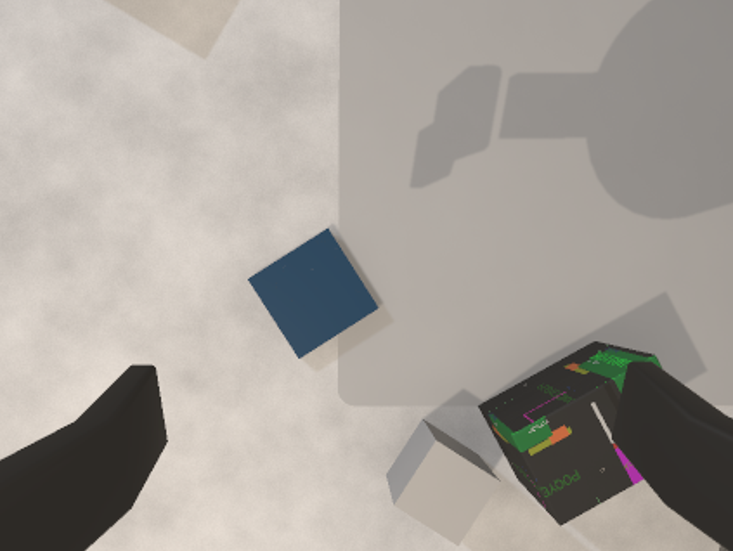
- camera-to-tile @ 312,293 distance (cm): 25
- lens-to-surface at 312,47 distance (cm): 26
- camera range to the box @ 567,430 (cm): 21
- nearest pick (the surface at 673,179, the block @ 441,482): block @ 441,482
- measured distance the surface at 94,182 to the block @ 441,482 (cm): 23
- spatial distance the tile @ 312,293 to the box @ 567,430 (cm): 13
